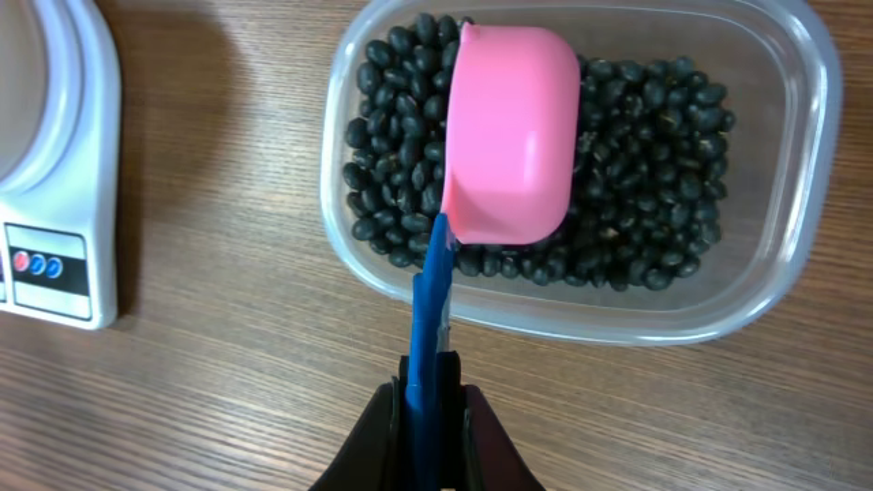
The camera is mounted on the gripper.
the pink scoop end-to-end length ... 65 millimeters.
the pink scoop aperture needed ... 37 millimeters.
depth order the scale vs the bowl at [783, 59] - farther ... The scale.
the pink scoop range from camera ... 126 millimeters.
